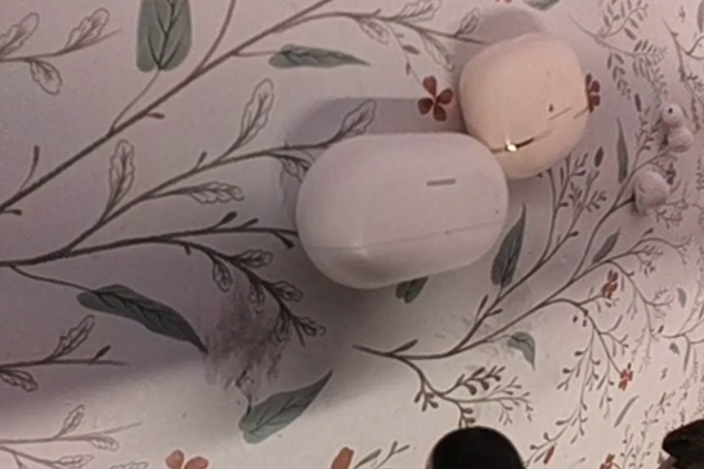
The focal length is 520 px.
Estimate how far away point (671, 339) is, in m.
0.320
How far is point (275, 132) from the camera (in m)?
0.126
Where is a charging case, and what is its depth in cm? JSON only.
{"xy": [394, 207], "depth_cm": 12.4}
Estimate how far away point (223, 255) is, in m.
0.126
